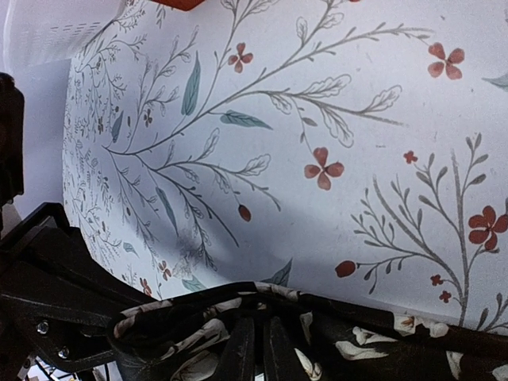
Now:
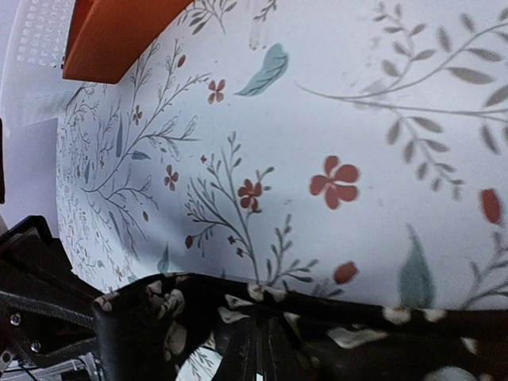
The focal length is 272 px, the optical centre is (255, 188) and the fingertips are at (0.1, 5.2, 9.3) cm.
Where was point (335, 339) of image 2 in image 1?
out of view
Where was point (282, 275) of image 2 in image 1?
[496, 326]
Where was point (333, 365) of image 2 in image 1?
out of view
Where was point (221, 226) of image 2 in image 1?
[424, 260]
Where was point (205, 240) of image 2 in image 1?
[384, 273]
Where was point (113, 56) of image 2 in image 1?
out of view
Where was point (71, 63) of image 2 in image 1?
out of view
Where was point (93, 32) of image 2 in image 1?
out of view
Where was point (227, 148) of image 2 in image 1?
[463, 153]
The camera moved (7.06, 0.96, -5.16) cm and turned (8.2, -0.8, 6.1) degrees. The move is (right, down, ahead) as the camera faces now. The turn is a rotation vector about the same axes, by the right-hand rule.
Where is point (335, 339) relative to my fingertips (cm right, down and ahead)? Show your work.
In image 1: out of view, so can't triangulate
Estimated depth ≈ 7.5 cm
Right of the camera ≈ 2.6 cm
Down from the camera ≈ 4.8 cm
From the fingertips = (right, down, depth) - fingertips = (2.6, 4.8, 7.5) - (0.1, 5.2, 9.3) = (2.5, -0.4, -1.8) cm
If I closed now, would that point be between the fingertips? maybe
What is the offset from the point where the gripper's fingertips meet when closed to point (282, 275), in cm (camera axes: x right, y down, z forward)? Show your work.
In image 1: (496, 326)
Lens distortion: too large to triangulate
Estimated depth ≈ 9.8 cm
Right of the camera = (x - centre x) · depth / focal length = (282 - 255) · 9.8 / 272 = 1.0 cm
Down from the camera = (y - centre y) · depth / focal length = (275 - 188) · 9.8 / 272 = 3.1 cm
From the fingertips = (right, down, depth) - fingertips = (1.0, 3.1, 9.8) - (0.1, 5.2, 9.3) = (0.9, -2.1, 0.5) cm
If I closed now, would that point be between the fingertips? maybe
